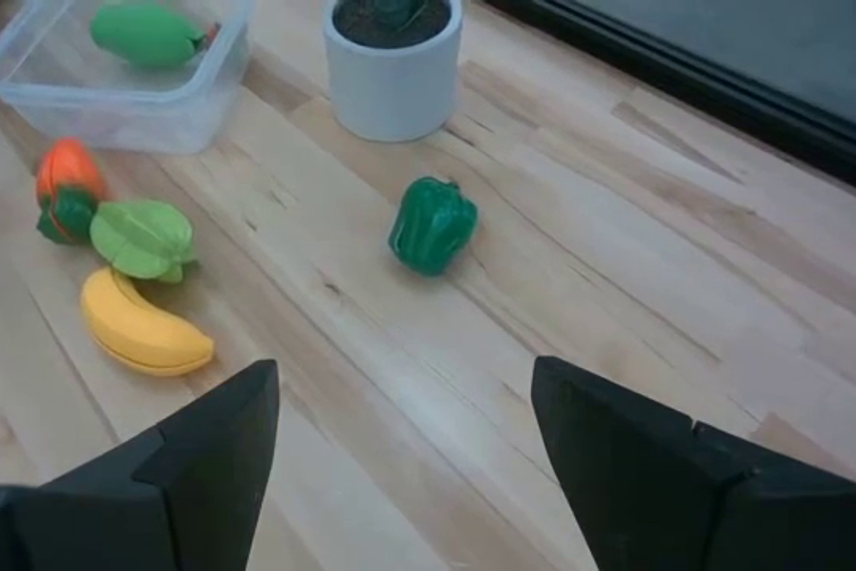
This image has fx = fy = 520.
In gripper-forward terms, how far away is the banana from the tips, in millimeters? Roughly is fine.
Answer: 154 mm.
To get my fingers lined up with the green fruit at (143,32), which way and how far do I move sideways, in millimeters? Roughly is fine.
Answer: That's 185 mm left.
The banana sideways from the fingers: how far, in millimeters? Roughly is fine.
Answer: 126 mm left, roughly.
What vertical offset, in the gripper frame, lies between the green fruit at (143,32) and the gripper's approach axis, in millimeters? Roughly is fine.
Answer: 103 mm up relative to the gripper axis.
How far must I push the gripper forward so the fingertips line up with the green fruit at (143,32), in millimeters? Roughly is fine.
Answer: Roughly 360 mm.
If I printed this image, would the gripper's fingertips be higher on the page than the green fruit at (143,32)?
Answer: No.
